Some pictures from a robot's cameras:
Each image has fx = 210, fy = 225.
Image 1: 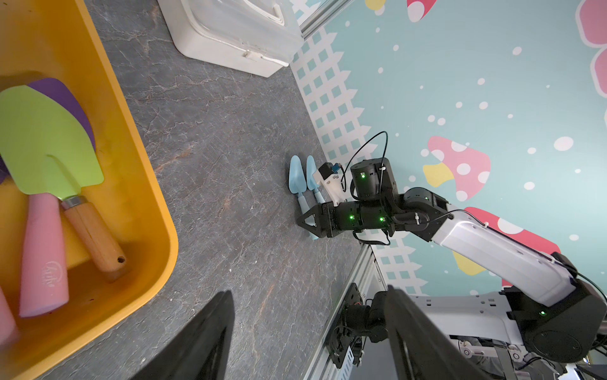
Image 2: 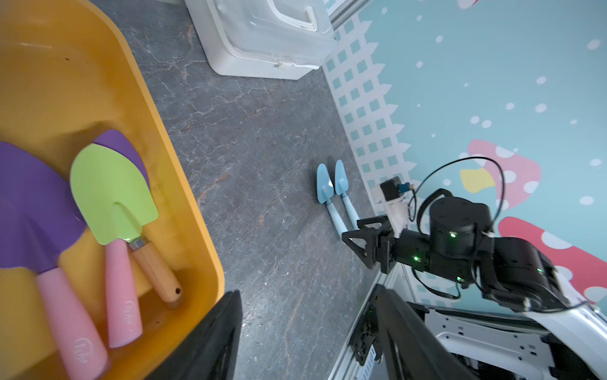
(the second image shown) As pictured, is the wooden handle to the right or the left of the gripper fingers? left
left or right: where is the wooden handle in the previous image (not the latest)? left
